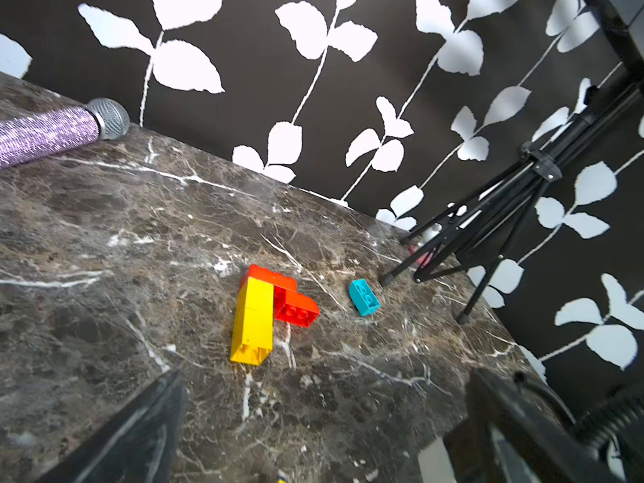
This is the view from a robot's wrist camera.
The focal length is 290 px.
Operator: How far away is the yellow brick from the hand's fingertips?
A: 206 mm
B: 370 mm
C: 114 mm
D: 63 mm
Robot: A
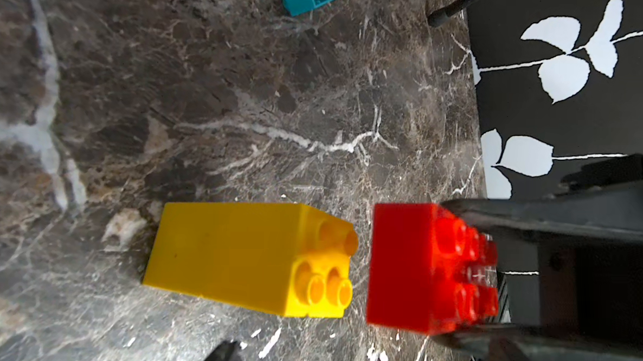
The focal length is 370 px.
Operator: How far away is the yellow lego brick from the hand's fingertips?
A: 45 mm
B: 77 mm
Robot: A
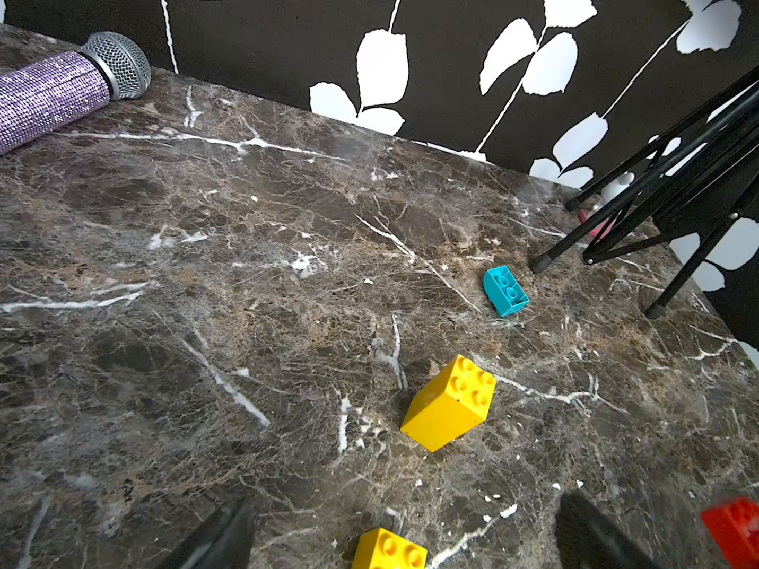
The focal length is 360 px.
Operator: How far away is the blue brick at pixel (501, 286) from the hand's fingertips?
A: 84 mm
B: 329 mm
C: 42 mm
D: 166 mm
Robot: B
